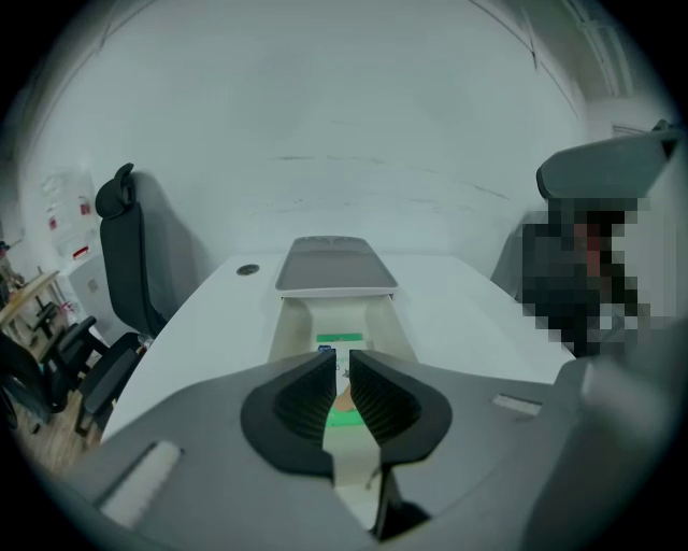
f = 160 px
Q: Estimate the distance from the camera to the open box at (288,328). Give it in millimeters.
A: 217
Q: Does the spot at (361,263) appear closer to the camera than the spot at (330,144) in this picture? Return a boolean.
A: True
Q: does the camera sit more than 1000 millimetres from the spot at (211,221)
Return a boolean.
A: False
Q: Can you see whether the spot at (211,210) or the spot at (331,265) is farther from the camera?
A: spot at (211,210)
